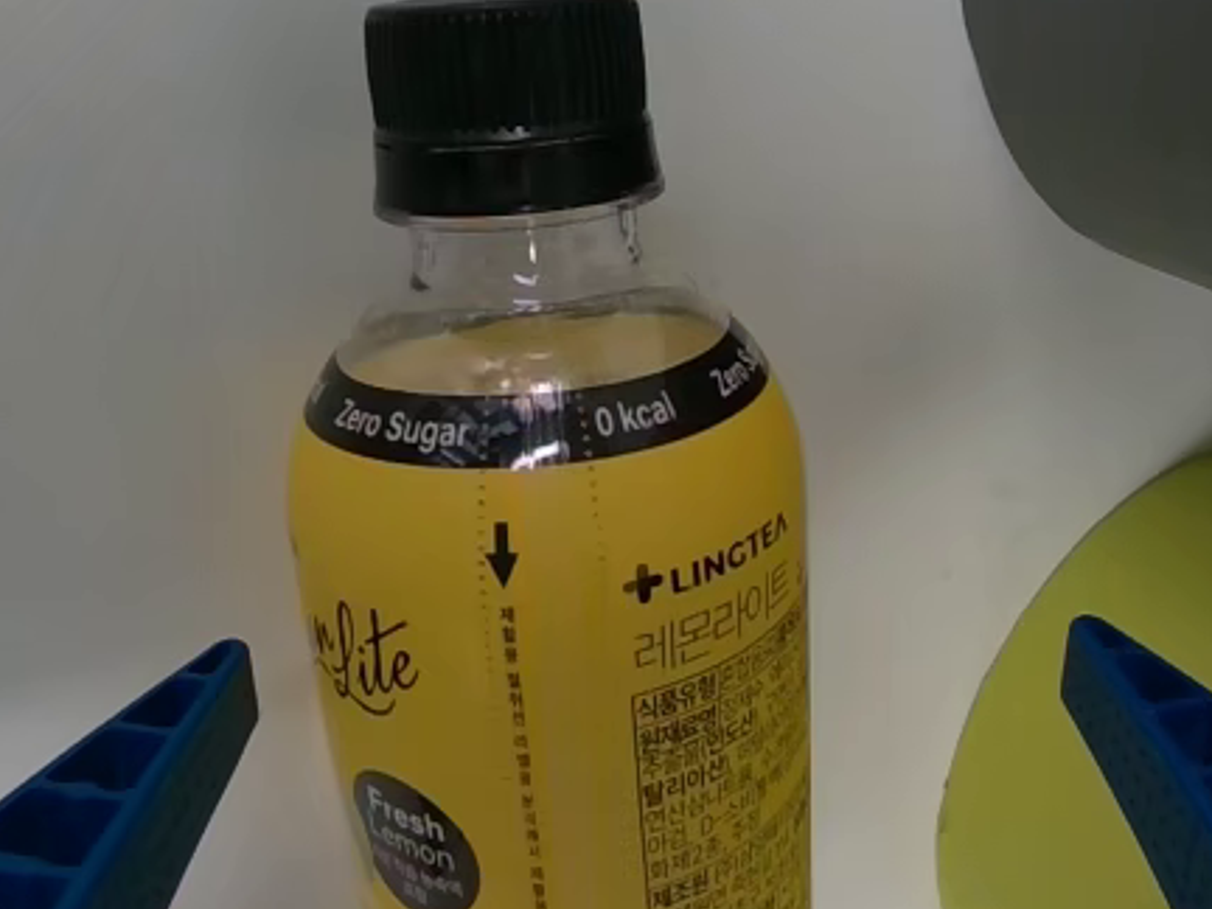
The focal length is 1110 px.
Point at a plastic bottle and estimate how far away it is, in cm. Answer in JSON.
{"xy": [570, 764], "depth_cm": 11.5}
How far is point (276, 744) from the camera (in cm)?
16.4
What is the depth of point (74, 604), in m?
0.14
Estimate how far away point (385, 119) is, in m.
0.12
